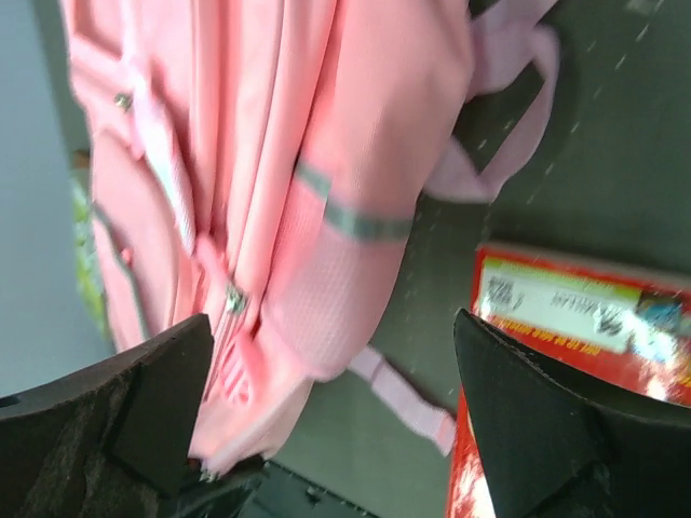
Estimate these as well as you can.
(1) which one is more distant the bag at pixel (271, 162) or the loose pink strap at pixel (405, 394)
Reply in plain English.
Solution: The more distant is the loose pink strap.
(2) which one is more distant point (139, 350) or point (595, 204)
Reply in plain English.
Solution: The more distant is point (595, 204).
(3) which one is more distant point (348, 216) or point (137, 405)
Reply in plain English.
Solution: The more distant is point (348, 216).
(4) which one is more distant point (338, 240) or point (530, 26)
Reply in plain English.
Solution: The more distant is point (530, 26).
